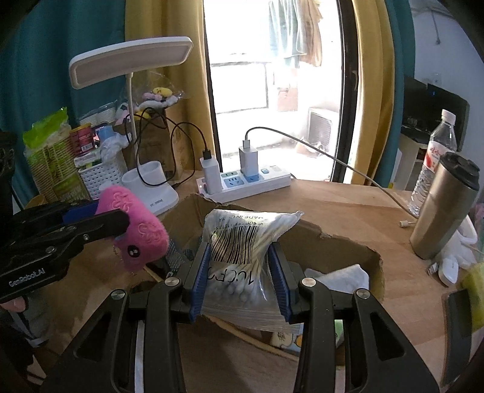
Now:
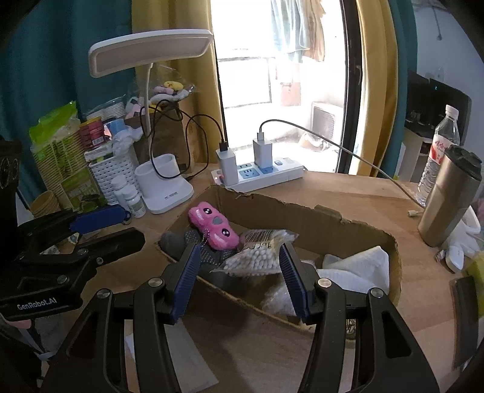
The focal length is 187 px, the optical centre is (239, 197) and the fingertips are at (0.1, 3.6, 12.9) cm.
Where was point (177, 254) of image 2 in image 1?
[159, 264]
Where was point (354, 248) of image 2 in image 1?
[335, 263]
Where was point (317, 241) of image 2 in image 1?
[296, 253]
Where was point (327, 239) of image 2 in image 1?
[307, 253]
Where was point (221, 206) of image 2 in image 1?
[200, 215]
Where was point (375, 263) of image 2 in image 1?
[352, 282]
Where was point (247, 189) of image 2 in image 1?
[230, 198]
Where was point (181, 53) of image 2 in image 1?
[161, 61]
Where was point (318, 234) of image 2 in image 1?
[298, 247]
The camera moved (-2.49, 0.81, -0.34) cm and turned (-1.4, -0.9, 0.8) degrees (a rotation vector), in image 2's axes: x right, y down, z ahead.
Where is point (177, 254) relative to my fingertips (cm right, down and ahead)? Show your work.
Same point in image 1: (159, 264)
Lens distortion: too large to triangulate
Estimated depth: about 21.1 cm
Right of the camera: about -7.5 cm
Down from the camera: about 6.9 cm
Offset = (right, down, depth) - fingertips = (-7.5, 6.9, 21.1) - (0.1, 3.6, 12.9) = (-7.6, 3.3, 8.2) cm
If I closed now, would that point be between the fingertips? no
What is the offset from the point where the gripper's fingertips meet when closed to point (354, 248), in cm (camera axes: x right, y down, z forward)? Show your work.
Same point in image 1: (335, 263)
Lens distortion: too large to triangulate
Estimated depth: about 19.1 cm
Right of the camera: about 14.1 cm
Down from the camera: about 6.2 cm
Offset = (right, down, depth) - fingertips = (14.1, 6.2, 19.1) - (0.1, 3.6, 12.9) = (14.0, 2.6, 6.2) cm
If I closed now, would that point be between the fingertips? no
